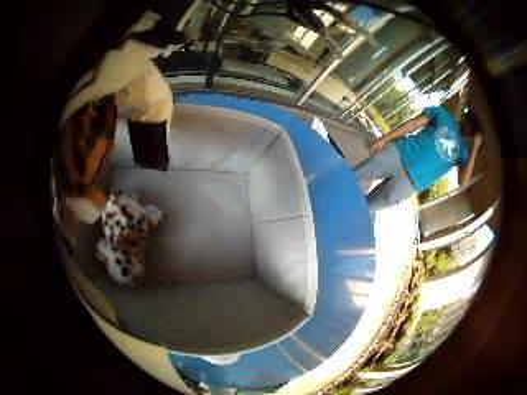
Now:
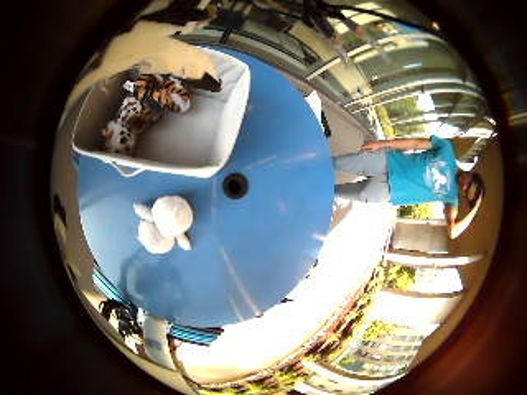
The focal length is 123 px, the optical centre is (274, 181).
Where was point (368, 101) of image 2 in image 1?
[357, 107]
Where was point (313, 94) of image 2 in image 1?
[315, 119]
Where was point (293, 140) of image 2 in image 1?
[329, 188]
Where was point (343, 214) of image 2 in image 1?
[371, 226]
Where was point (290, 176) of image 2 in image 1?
[338, 232]
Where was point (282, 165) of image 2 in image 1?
[328, 224]
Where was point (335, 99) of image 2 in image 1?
[328, 115]
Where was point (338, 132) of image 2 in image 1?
[342, 146]
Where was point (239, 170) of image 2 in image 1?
hidden
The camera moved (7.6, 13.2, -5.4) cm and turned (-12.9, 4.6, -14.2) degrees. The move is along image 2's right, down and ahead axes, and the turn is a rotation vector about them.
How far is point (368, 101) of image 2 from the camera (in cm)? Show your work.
Same point in image 1: (357, 107)
Lens distortion: too large to triangulate
Estimated depth ≈ 247.9 cm
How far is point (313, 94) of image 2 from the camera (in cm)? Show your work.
Same point in image 1: (315, 119)
Lens distortion: too large to triangulate
Estimated depth ≈ 80.1 cm
